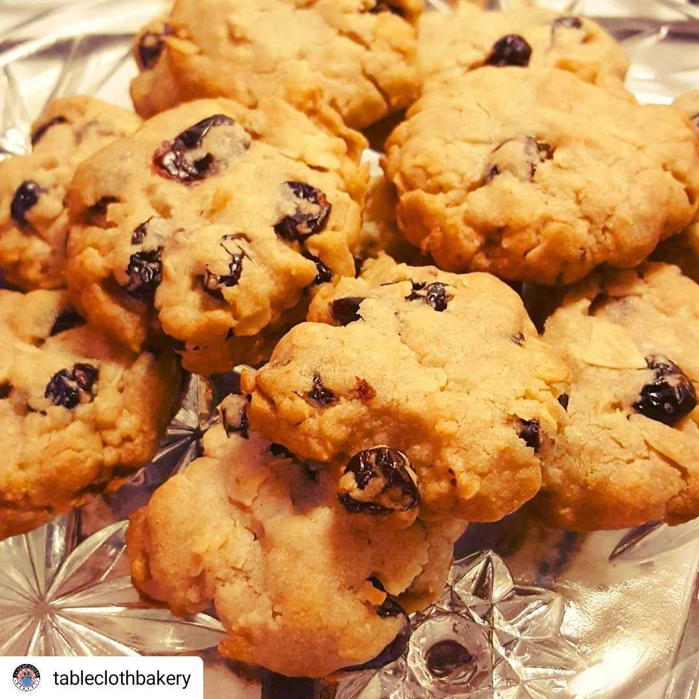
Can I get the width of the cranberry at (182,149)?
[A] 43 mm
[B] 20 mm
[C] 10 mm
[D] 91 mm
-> [C] 10 mm
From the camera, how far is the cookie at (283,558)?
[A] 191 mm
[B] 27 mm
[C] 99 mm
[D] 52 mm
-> [A] 191 mm
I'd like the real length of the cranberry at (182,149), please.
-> 17 mm.
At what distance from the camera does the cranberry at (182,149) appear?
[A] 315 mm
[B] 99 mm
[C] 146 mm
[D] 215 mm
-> [D] 215 mm
